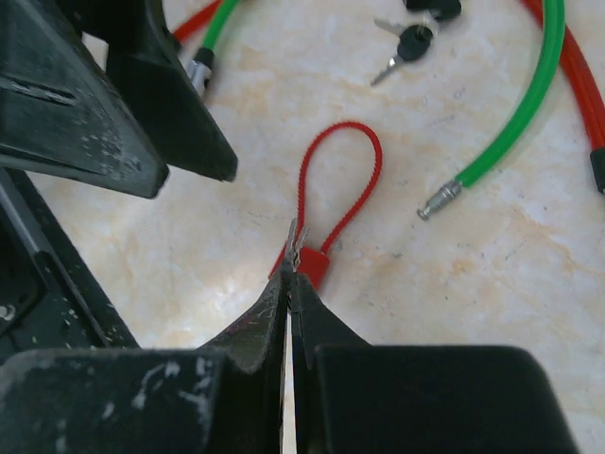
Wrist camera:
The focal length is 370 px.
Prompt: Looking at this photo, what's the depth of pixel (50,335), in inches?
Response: 12.6 inches

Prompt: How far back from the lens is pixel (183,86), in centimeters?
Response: 17.7 centimeters

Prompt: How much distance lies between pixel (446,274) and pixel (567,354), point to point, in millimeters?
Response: 78 millimeters

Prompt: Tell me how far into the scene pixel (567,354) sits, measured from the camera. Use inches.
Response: 8.2 inches

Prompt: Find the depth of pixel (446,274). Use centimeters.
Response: 24.1 centimeters

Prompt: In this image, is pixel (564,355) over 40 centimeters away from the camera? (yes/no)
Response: no

